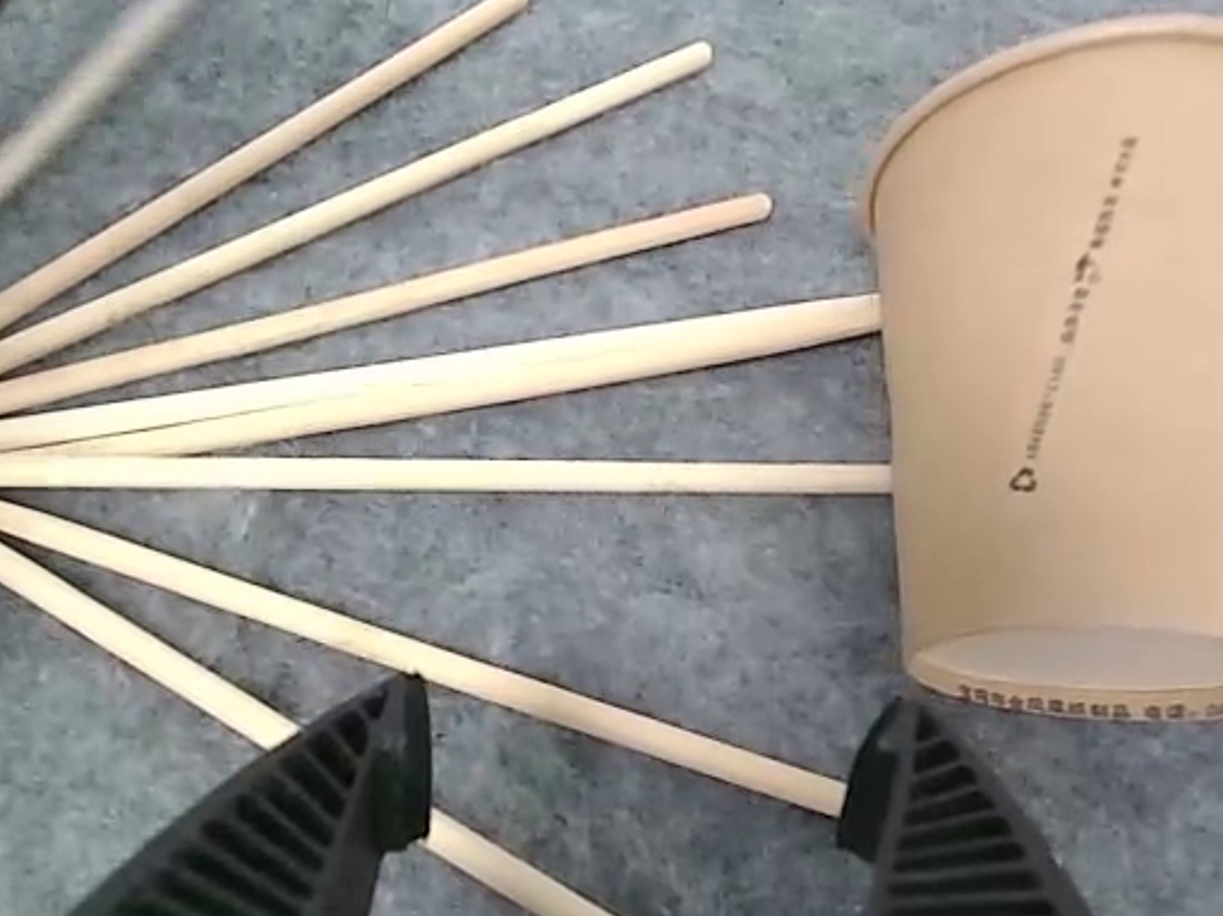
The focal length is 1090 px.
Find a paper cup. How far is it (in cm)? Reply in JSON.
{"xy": [1065, 370], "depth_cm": 13.9}
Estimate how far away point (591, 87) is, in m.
0.235
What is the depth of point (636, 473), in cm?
18.8
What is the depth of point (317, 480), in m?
0.186
